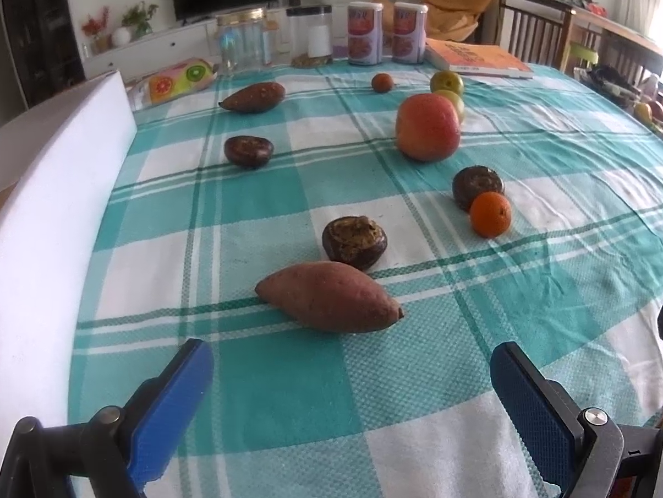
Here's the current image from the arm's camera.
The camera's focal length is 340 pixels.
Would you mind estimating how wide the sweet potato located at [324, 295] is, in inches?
1.5 inches
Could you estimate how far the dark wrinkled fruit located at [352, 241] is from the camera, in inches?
8.6 inches
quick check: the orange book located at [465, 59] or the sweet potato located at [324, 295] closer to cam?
the sweet potato
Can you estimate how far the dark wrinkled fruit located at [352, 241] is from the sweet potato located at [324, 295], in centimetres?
5.3 centimetres
